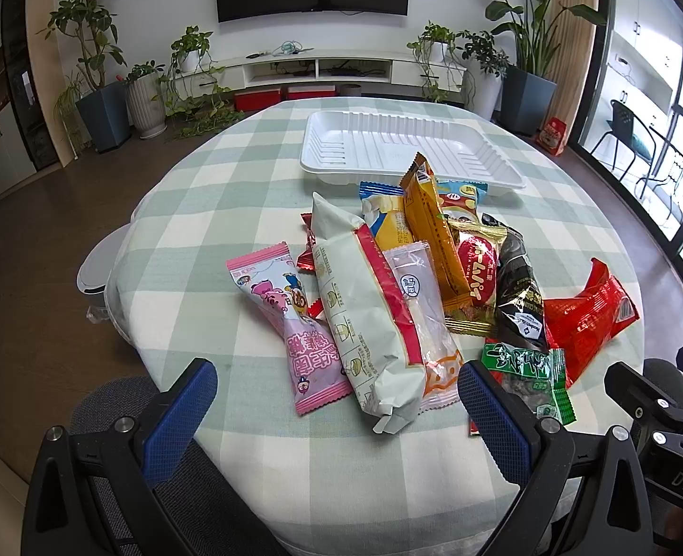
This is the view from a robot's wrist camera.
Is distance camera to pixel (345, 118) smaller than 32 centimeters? No
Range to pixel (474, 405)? It's roughly 9.0 centimeters from the lens.
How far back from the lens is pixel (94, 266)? That's 51.9 centimeters.
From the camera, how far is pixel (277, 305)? That's 19.8 centimeters.
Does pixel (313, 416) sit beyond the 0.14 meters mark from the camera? Yes
